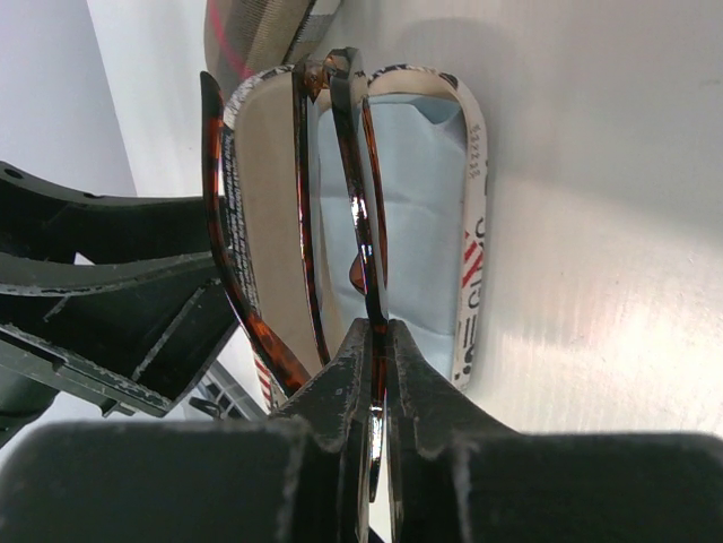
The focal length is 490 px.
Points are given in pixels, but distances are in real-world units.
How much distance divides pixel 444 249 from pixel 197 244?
0.141m

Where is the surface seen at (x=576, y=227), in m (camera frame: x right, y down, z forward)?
(0.071, -0.014, 0.155)

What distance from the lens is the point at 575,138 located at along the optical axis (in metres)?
0.146

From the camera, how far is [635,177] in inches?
5.34

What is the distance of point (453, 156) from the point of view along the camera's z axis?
6.31 inches

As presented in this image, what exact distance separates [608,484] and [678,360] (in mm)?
137

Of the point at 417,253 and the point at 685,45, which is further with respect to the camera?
the point at 417,253

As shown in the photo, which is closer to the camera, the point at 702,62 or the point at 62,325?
the point at 702,62

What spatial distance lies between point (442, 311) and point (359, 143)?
10.3cm

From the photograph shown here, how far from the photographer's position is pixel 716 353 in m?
0.132

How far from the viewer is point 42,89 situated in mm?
586

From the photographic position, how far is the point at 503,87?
0.161 meters

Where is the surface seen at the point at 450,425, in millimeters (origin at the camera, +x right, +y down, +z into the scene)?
(13, 23, 72)

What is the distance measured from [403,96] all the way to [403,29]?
0.047 m

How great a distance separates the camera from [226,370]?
56.5 cm

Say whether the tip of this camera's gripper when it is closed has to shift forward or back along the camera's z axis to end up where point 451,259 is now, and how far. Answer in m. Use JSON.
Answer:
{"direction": "forward", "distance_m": 0.034}

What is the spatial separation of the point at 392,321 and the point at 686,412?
0.318 ft

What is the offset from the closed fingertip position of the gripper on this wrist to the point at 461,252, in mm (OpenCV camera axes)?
(31, -24, 29)

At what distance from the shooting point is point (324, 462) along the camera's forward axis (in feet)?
0.131

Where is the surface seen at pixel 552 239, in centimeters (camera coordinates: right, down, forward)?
(6.6, -1.1, 16.4)

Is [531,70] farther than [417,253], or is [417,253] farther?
[417,253]

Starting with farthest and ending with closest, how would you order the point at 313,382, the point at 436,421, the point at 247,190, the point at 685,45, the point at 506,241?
the point at 506,241 > the point at 247,190 > the point at 685,45 > the point at 313,382 > the point at 436,421

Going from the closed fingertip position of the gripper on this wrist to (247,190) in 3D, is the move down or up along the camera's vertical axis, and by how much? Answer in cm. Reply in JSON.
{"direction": "up", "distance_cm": 4.1}

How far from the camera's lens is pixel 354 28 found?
8.29 inches

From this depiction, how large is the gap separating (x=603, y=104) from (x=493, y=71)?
0.135 ft

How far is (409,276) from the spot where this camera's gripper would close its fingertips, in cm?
5.6

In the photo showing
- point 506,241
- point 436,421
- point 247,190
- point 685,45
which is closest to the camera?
point 436,421
